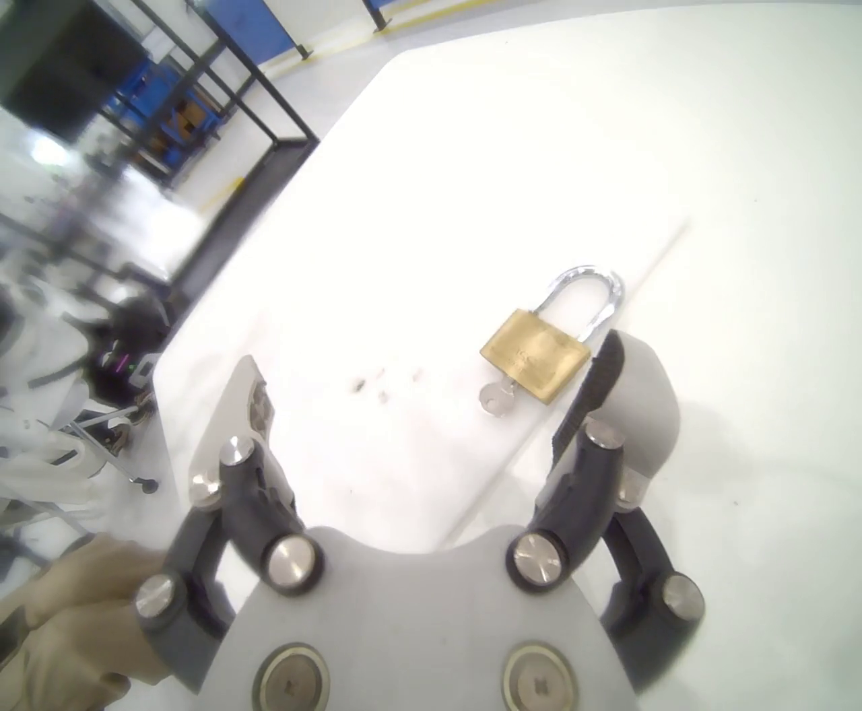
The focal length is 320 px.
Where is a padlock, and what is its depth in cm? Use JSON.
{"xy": [534, 354], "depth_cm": 16.7}
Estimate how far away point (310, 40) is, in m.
2.90
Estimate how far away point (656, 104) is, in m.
0.20
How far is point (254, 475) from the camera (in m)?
0.07
